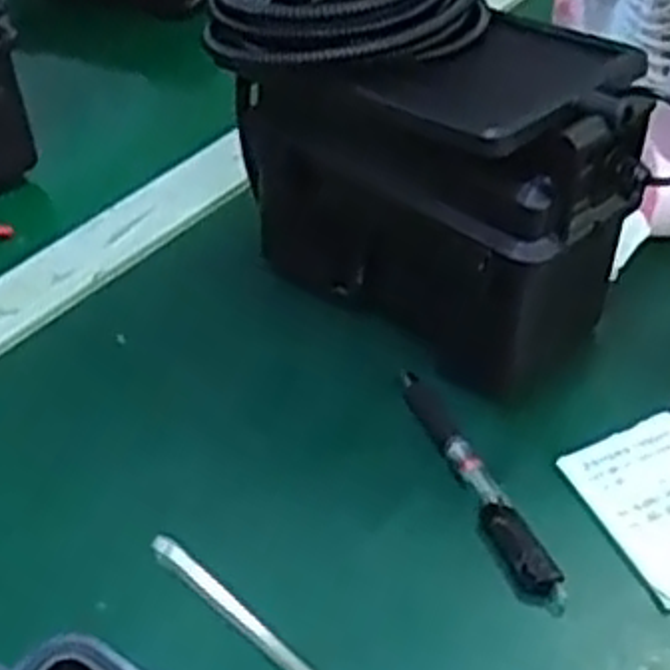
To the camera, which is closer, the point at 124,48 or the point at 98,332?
the point at 98,332

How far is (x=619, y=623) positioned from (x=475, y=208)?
0.178 meters

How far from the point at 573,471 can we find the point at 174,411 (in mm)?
188

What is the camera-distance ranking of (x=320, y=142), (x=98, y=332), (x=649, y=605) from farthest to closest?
(x=98, y=332) > (x=320, y=142) > (x=649, y=605)

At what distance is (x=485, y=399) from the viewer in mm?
554

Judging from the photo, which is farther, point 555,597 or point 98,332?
point 98,332

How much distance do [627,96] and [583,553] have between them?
18.8 centimetres

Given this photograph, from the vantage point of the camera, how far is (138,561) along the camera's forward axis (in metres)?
0.517

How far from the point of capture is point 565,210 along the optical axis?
49.4cm

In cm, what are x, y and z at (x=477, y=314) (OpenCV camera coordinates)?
(6.4, -0.9, 53.7)

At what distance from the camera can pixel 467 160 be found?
477 mm

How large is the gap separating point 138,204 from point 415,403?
0.205 meters

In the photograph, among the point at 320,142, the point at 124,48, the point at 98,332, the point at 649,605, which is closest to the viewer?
the point at 649,605

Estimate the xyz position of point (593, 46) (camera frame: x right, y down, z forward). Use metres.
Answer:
(0.116, -0.129, 0.531)

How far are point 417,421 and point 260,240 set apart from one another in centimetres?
13.4

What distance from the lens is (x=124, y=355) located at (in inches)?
23.19

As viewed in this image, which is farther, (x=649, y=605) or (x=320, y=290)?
(x=320, y=290)

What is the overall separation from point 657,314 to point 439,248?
0.154 meters

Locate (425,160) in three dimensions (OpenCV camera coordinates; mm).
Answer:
(38, -72, 494)

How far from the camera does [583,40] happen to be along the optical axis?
53.6 cm

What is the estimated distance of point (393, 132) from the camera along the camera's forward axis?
494 millimetres

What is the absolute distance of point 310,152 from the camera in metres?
0.540

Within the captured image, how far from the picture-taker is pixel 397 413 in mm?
555
